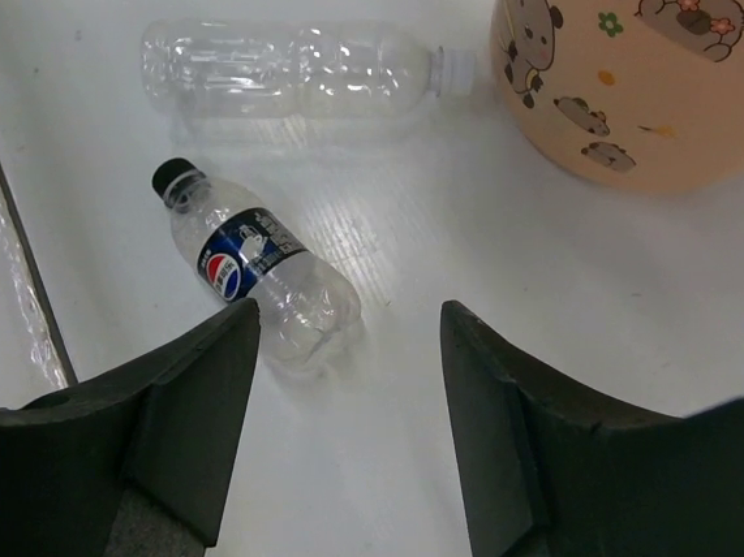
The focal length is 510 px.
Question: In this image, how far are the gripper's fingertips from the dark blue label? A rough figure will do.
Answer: 14 cm

